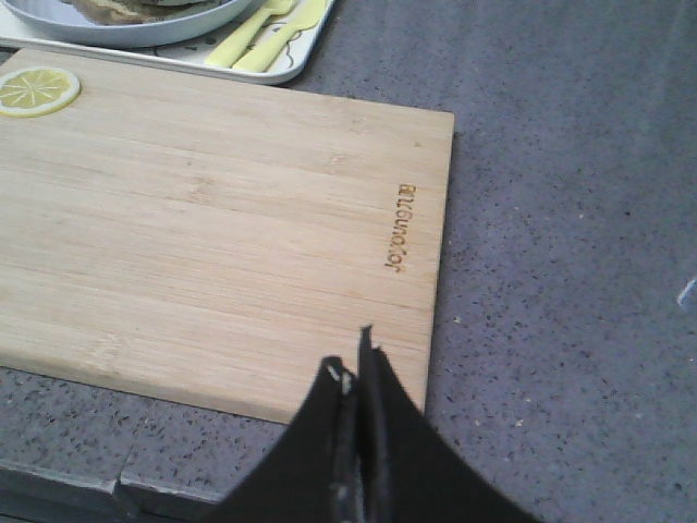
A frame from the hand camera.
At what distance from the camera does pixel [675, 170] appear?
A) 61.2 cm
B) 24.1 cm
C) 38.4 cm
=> C
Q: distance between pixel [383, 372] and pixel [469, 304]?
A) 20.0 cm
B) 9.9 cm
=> A
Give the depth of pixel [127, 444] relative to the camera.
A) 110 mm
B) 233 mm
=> B
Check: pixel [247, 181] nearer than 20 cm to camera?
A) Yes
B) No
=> B
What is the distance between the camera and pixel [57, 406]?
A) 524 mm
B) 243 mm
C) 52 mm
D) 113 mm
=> B
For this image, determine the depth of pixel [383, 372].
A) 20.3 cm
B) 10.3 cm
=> B
